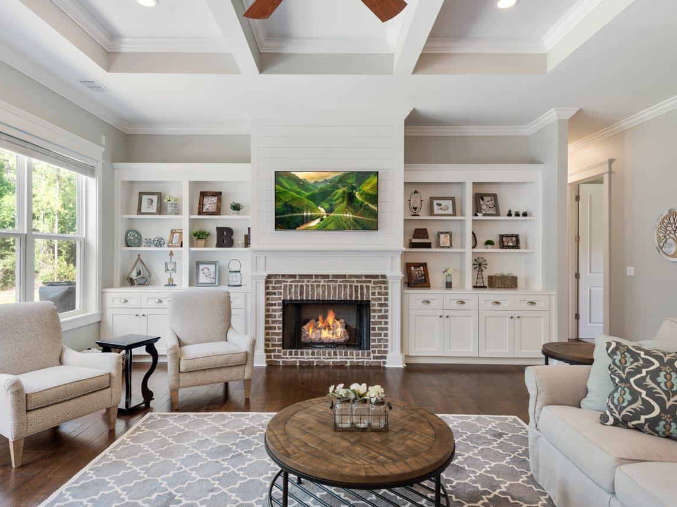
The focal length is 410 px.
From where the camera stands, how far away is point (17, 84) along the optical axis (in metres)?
3.37

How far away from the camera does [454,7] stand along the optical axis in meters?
3.06

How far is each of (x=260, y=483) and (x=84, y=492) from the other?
2.97 feet

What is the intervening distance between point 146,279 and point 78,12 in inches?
119

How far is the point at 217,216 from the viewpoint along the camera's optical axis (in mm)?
4860

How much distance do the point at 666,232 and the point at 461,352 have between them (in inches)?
96.7

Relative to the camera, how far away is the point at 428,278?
17.1 ft

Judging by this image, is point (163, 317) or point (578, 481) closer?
point (578, 481)

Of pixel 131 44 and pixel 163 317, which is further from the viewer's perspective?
pixel 163 317

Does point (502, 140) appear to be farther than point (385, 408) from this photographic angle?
Yes

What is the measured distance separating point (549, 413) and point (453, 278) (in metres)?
3.16

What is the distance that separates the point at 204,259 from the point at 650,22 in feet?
15.9

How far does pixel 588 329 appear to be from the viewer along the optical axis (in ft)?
20.9

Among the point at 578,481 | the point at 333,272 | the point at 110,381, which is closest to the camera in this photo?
the point at 578,481

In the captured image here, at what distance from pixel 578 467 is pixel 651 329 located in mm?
3564

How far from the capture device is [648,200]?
4649 mm

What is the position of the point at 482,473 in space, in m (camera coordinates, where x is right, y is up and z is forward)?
(0.82, -1.26, 2.37)

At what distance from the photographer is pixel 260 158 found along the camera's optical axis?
4.64 metres

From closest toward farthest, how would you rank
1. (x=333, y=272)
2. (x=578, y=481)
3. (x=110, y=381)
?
(x=578, y=481), (x=110, y=381), (x=333, y=272)

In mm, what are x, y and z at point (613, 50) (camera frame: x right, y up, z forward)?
(2126, 1574, 3246)

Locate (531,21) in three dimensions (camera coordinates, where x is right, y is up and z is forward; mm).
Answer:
(1536, 1849, 3318)

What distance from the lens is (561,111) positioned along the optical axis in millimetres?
4574

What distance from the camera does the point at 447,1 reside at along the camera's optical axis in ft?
9.84
